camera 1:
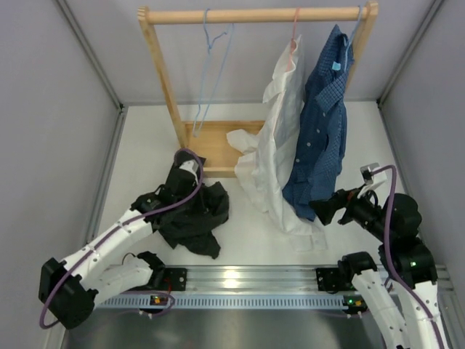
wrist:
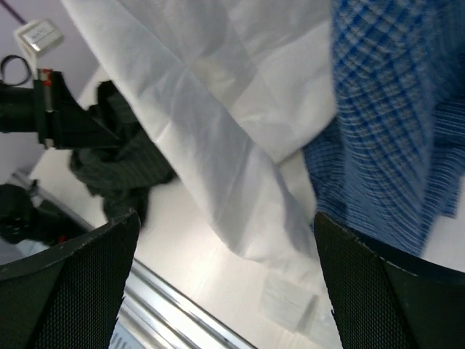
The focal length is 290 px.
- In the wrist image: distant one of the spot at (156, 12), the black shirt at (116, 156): the black shirt at (116, 156)
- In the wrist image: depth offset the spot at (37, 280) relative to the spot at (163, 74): -15.2 centimeters
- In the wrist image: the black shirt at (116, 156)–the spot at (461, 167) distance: 47.0 centimeters
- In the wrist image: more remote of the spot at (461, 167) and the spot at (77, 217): the spot at (77, 217)
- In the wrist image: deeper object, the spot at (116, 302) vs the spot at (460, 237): the spot at (460, 237)
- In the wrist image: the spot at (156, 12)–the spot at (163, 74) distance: 5.3 centimeters
